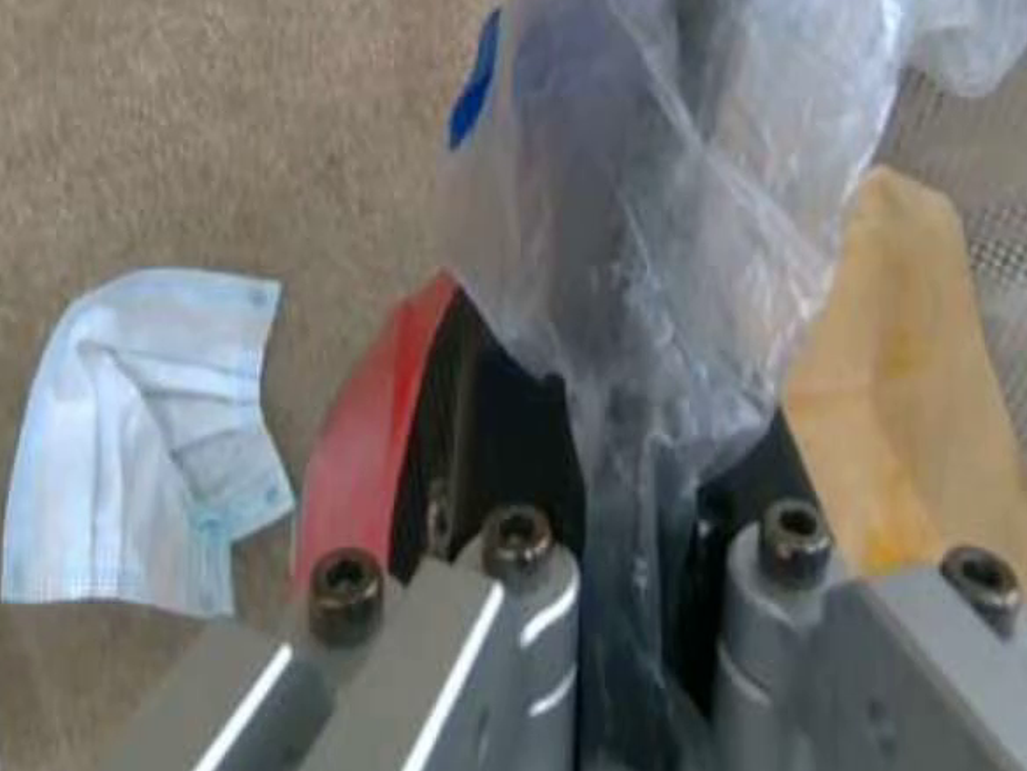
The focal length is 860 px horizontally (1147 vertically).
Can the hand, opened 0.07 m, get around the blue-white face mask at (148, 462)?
no
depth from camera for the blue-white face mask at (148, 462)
Around 354 mm.
